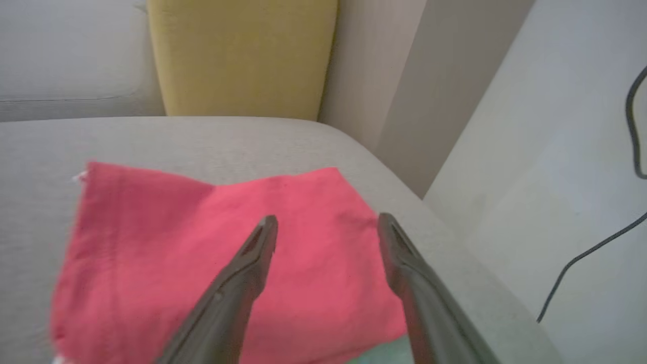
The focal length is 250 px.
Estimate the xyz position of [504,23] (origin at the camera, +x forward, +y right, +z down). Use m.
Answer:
(0.411, 0.309, -0.307)

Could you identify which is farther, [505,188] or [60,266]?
[505,188]

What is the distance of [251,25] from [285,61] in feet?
0.262

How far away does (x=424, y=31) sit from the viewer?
0.358 m

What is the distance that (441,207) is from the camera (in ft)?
2.093

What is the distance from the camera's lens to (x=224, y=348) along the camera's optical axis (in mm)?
61

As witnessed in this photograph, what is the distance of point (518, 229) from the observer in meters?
0.488

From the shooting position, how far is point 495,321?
199mm

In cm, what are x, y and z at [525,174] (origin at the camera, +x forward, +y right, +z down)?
(46.7, 38.7, -5.2)

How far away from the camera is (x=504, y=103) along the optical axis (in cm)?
48.4

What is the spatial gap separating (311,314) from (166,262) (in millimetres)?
82

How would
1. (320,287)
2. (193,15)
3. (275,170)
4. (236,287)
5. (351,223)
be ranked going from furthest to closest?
(193,15)
(275,170)
(351,223)
(320,287)
(236,287)

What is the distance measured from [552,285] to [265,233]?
58.9cm

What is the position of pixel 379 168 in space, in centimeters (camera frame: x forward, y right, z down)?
(35.0, 7.8, -4.8)

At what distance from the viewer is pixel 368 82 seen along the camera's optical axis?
0.456 metres

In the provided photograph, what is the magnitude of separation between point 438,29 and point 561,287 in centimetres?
49.7

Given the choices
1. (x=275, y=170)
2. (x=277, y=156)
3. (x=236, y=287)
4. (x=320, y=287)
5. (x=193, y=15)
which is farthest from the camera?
(x=193, y=15)

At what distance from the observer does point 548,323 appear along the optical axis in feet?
1.503

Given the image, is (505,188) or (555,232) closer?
(555,232)

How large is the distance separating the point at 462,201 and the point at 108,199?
63.3cm

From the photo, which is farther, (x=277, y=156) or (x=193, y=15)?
(x=193, y=15)

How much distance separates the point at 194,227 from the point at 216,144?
0.564 feet

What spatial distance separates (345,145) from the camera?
38.2 cm
